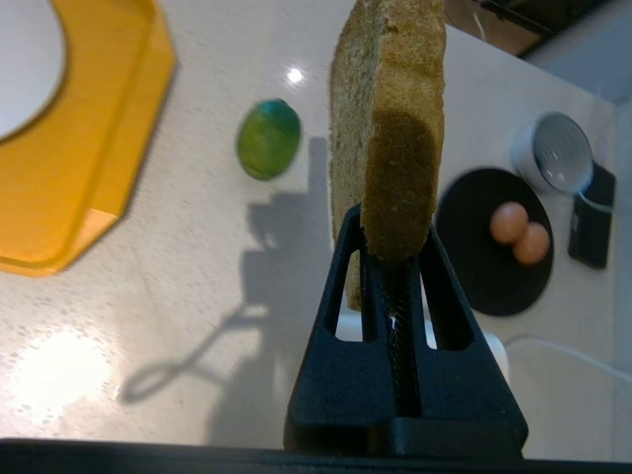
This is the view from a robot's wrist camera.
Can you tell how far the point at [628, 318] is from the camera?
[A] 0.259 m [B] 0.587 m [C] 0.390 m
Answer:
[B]
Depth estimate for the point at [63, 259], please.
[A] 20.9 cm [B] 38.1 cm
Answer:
[B]
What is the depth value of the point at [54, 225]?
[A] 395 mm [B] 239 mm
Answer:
[A]
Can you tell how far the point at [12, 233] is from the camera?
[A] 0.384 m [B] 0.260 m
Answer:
[A]
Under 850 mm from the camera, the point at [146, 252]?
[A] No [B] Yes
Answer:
[B]
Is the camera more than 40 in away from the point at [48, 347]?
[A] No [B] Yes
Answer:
[A]
